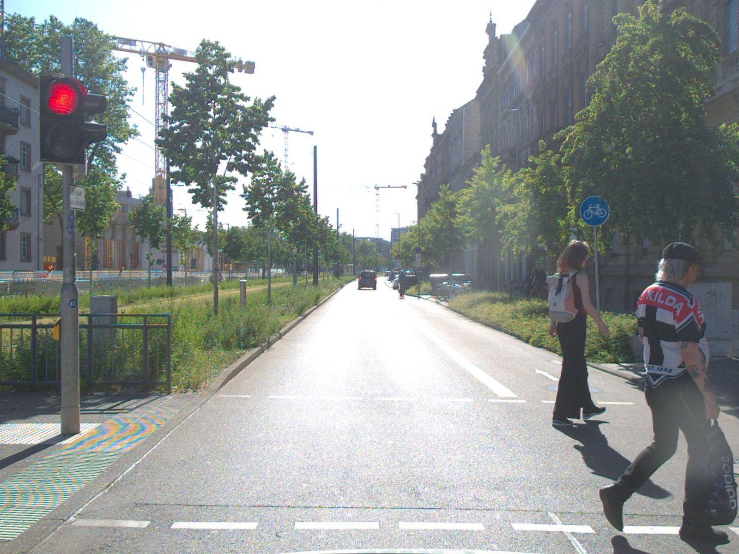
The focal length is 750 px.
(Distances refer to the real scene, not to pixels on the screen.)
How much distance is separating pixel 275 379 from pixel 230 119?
709 centimetres

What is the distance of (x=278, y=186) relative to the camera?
2593 cm

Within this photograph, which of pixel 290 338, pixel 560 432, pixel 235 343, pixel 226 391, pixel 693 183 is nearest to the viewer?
pixel 560 432

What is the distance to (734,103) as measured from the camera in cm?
2051

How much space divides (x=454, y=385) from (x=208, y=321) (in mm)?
6660

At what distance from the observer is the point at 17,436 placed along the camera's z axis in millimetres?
6979

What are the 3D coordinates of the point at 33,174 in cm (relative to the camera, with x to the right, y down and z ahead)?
(-2513, -732, 5592)

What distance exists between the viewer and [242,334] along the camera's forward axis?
47.9 feet

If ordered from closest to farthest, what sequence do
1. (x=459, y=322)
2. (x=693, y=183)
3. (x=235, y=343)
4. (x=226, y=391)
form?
(x=226, y=391)
(x=235, y=343)
(x=693, y=183)
(x=459, y=322)

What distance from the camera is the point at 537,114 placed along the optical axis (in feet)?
151

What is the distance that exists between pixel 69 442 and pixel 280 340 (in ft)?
34.2

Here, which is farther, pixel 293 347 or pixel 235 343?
pixel 293 347

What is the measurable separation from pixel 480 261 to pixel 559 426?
2484 inches

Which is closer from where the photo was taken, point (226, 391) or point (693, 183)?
point (226, 391)

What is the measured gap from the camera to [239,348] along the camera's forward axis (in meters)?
12.9

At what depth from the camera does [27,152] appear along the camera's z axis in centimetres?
5560

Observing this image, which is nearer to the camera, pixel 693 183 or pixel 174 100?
pixel 693 183

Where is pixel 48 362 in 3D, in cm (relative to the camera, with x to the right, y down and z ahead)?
(-426, 108, 994)

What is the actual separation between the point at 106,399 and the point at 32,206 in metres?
52.2

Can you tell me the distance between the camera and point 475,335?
65.8ft

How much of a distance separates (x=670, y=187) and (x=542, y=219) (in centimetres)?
1090

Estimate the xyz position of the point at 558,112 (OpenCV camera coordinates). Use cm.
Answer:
(1053, -873, 4139)

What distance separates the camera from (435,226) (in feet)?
181
